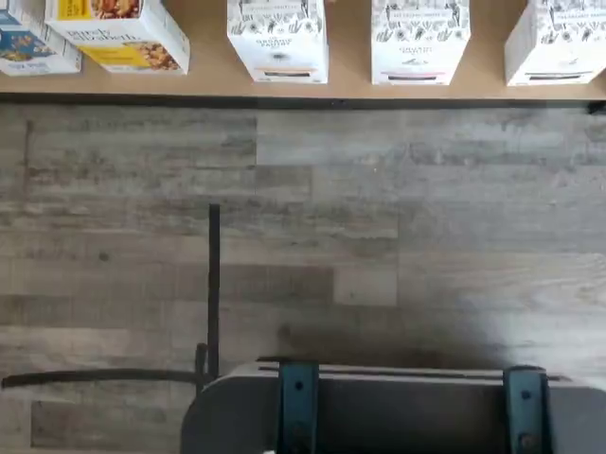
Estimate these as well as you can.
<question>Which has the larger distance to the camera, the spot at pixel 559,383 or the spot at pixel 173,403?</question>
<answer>The spot at pixel 173,403</answer>
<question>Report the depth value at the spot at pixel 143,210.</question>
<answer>Around 100.5 centimeters</answer>
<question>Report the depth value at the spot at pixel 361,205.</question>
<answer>Around 96.4 centimeters</answer>
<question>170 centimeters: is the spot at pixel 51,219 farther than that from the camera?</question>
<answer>No</answer>
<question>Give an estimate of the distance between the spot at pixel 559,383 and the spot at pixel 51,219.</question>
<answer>Around 85.5 centimeters</answer>
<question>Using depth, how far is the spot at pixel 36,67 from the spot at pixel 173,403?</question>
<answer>Around 59.4 centimeters</answer>
